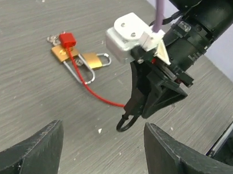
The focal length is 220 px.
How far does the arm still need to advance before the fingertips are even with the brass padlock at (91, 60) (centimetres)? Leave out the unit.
34.0

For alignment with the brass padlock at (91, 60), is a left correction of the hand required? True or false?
true

